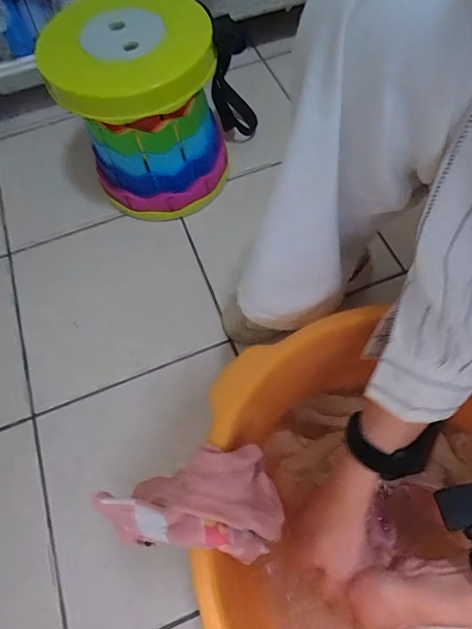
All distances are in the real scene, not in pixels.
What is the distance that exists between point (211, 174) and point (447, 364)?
1.787ft

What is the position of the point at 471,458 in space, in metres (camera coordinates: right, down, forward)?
(0.276, 0.168, 0.478)

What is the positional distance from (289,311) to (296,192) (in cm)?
14.0

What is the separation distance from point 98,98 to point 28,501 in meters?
0.564

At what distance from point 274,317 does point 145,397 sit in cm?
29.6

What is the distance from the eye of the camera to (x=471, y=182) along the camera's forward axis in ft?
0.767

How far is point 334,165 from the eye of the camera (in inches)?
10.81

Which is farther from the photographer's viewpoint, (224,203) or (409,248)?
(224,203)

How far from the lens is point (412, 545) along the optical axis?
1.532 feet

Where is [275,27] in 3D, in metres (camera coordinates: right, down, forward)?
(0.089, -0.642, 0.901)

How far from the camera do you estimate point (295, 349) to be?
37.1 centimetres

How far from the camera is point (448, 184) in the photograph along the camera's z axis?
0.244 m

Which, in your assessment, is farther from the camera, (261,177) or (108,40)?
(261,177)

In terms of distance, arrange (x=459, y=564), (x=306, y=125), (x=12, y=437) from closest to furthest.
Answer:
(x=306, y=125)
(x=459, y=564)
(x=12, y=437)

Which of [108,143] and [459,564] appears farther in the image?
[108,143]

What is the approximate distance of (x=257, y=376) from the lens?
1.171ft

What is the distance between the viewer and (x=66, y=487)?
0.558 metres

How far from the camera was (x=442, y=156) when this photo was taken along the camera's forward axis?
24.3cm

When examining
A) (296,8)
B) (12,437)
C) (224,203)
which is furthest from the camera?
(296,8)

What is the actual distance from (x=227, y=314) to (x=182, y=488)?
1.131ft

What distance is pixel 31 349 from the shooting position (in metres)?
0.659

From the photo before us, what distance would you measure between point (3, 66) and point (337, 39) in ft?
2.785

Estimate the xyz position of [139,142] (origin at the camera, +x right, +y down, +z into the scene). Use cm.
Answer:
(-15.4, -27.5, 65.6)
